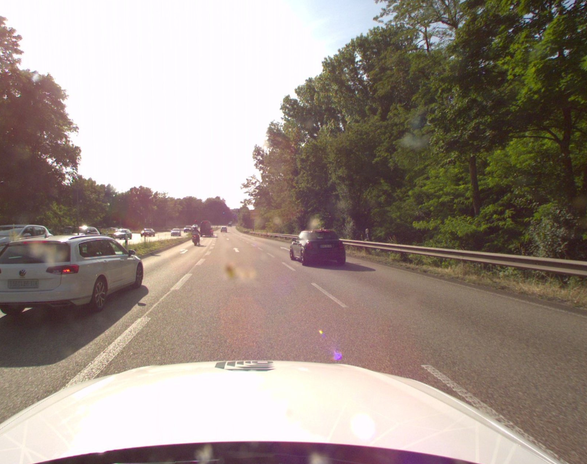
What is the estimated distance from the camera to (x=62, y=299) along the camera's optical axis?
5.00 metres

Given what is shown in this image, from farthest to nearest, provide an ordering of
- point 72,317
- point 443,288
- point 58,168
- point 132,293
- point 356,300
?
point 58,168
point 443,288
point 132,293
point 356,300
point 72,317

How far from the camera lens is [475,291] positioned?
8755 millimetres

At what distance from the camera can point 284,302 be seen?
7377 mm

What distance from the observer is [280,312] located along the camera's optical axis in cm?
643

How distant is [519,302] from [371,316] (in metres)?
3.33

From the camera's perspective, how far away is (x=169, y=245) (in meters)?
29.4

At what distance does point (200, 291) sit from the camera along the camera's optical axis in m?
8.45

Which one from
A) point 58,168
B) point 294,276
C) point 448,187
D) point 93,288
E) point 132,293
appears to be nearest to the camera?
point 93,288

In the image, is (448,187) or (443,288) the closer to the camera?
(443,288)

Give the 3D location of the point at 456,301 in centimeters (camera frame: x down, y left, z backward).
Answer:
(137, -315, -770)

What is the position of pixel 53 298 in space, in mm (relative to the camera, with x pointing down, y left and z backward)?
(986, 3602, -4842)

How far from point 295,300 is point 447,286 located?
429 centimetres

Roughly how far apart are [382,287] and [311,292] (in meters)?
2.03

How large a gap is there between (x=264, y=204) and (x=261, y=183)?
28.2 feet

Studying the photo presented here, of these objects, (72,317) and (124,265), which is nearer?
(72,317)

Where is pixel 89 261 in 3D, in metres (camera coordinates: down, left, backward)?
(0.54, 3.76, -6.06)

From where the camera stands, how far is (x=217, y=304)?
7110 mm

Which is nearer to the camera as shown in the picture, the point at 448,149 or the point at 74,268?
the point at 74,268

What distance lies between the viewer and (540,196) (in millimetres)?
12195

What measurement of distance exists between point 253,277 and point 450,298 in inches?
213

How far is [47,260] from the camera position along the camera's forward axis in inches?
194

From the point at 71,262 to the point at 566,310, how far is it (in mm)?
8504
